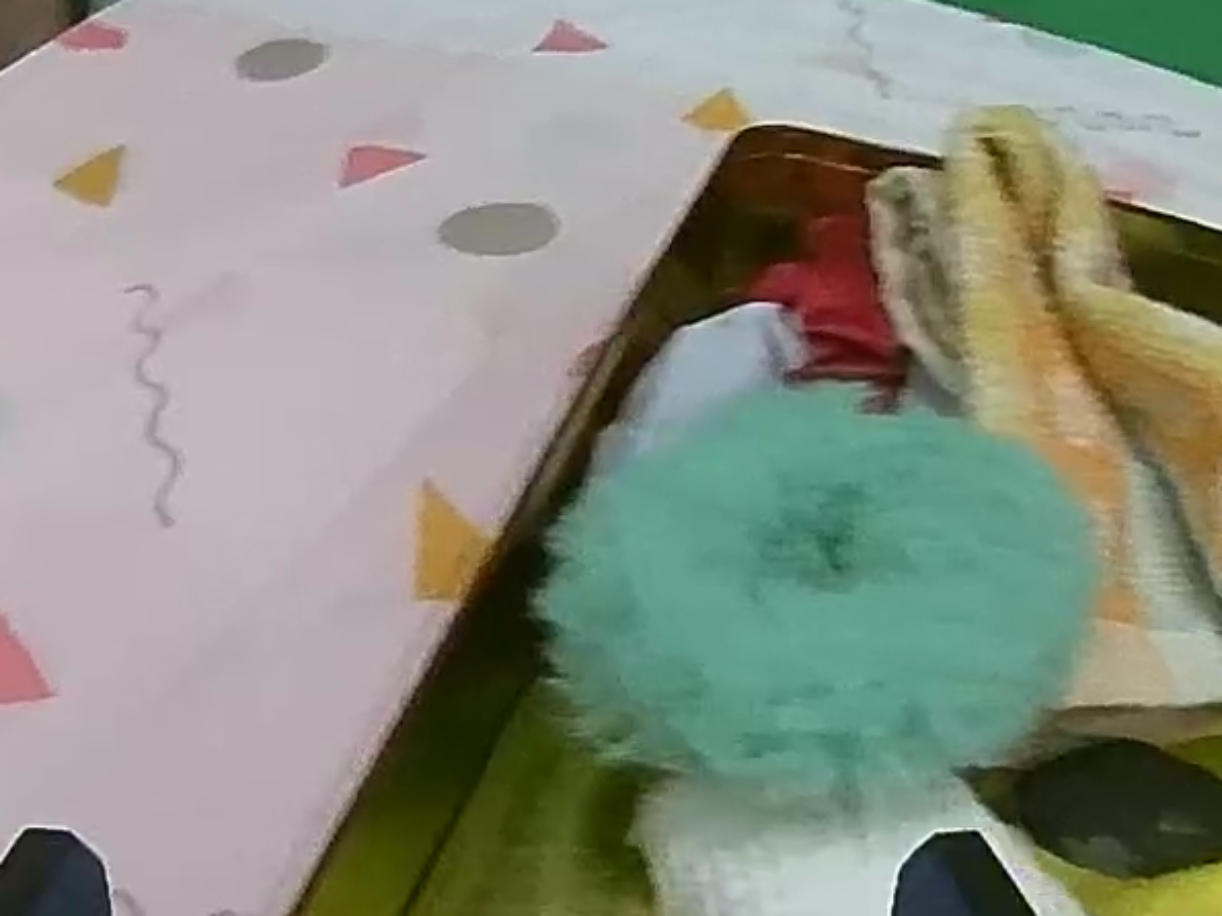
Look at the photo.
Q: I'd like the distance from the camera to the teal scrunchie at pixel (x=832, y=596). Answer in millimeters. Answer in JSON.
A: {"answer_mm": 166}
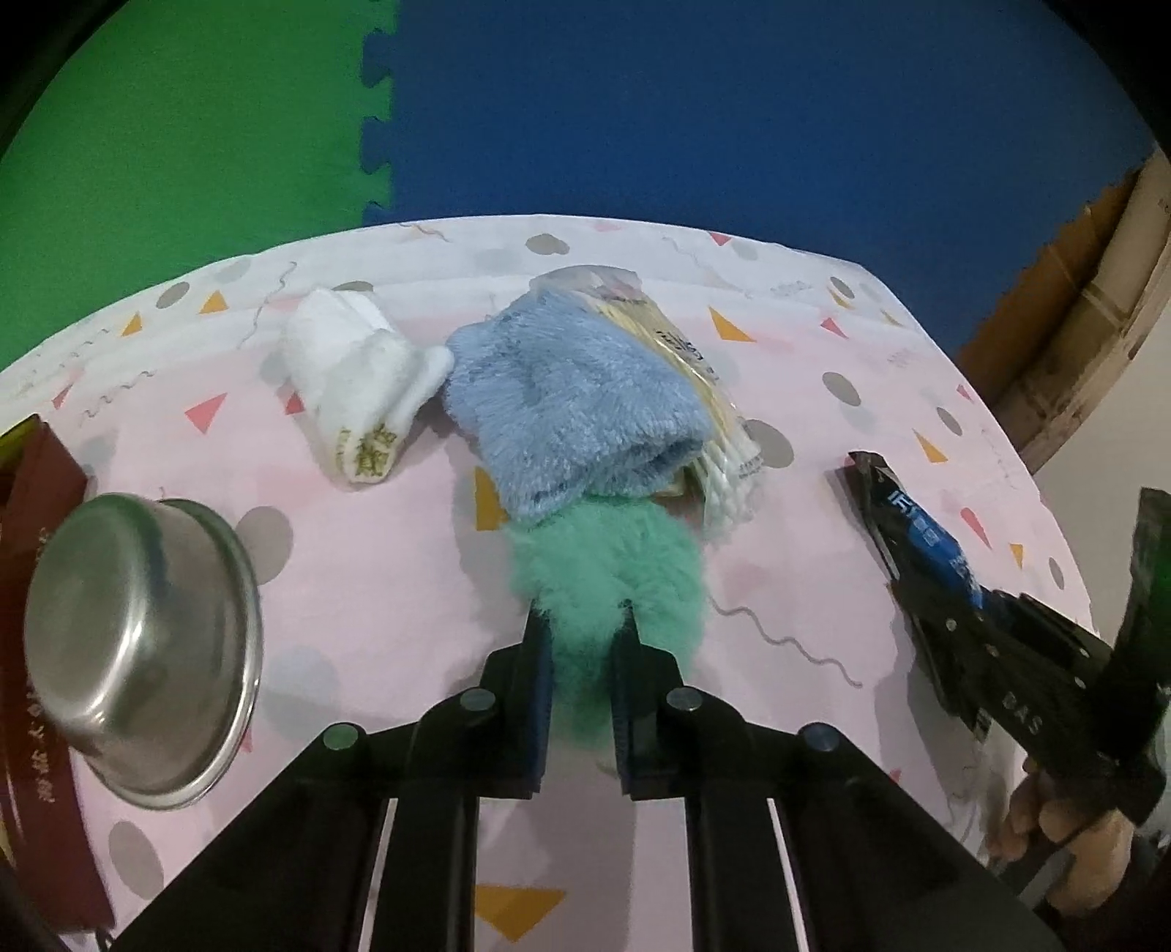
Q: I'd like the distance from the camera to the white cloth at pixel (x=364, y=381). Answer in millimeters. Answer in JSON.
A: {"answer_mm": 140}
